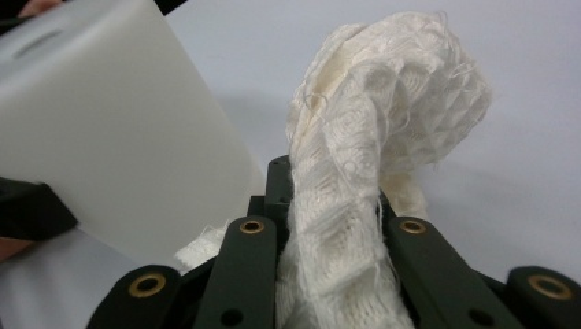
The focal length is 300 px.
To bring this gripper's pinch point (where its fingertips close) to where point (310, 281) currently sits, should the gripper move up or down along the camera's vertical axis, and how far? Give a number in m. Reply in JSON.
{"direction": "down", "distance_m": 0.020}

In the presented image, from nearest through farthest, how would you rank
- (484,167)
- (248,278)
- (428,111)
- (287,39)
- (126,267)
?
(248,278) < (428,111) < (484,167) < (126,267) < (287,39)

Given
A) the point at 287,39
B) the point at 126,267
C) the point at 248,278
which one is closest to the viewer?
the point at 248,278

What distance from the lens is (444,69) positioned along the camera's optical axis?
9.0 cm

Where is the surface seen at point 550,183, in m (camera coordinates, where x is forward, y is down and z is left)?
(0.138, 0.009, -0.122)

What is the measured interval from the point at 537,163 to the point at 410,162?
81 millimetres

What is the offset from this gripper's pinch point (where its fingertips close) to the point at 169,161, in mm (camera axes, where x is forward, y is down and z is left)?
(26, -8, 65)

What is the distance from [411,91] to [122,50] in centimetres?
10.4

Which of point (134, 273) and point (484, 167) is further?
point (484, 167)

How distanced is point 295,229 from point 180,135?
0.285ft

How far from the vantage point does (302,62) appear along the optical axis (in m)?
0.268

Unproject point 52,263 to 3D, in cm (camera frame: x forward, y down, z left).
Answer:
(21.1, 7.1, 16.9)

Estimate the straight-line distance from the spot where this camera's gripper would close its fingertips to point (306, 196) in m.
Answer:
0.036

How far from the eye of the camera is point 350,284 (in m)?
0.065

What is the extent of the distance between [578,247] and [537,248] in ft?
0.044

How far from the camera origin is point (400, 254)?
6.7cm

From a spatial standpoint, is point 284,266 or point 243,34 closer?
point 284,266

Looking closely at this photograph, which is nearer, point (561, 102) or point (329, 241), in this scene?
point (329, 241)

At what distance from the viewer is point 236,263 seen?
61mm

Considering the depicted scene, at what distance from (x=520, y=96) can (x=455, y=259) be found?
0.526 ft

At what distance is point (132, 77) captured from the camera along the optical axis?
116mm

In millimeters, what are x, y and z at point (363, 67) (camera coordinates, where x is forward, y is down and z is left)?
(84, -27, -21)

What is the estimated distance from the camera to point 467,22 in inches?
9.05

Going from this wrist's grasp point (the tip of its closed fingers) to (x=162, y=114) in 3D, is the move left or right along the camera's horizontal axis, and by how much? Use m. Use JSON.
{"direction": "left", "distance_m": 0.064}

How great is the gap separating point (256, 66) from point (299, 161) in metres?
0.226

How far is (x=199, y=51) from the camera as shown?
1.156 feet

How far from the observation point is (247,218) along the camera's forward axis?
0.257 ft
